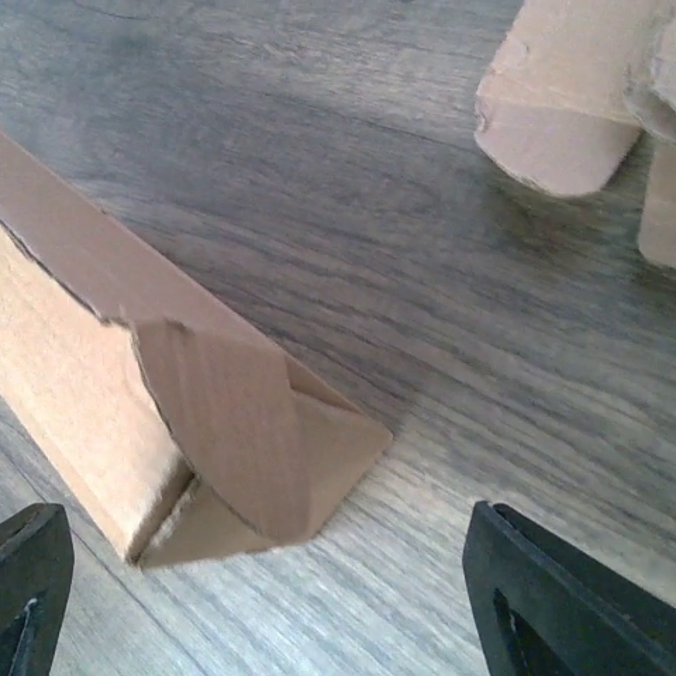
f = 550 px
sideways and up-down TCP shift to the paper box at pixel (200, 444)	left: 11 mm; up: 20 mm
